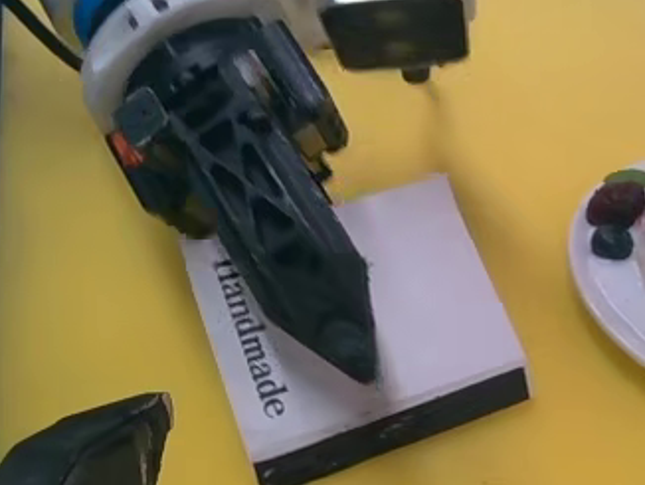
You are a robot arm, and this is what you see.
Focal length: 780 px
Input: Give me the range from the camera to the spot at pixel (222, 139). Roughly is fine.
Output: I'd estimate 7 in.
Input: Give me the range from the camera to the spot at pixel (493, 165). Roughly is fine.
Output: I'd estimate 12 in.
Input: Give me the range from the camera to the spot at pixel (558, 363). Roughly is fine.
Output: I'd estimate 9 in.
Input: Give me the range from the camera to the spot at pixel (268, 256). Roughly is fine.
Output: I'd estimate 7 in.
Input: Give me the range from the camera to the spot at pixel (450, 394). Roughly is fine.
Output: I'd estimate 8 in.
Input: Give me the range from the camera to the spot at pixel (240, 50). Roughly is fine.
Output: I'd estimate 8 in.
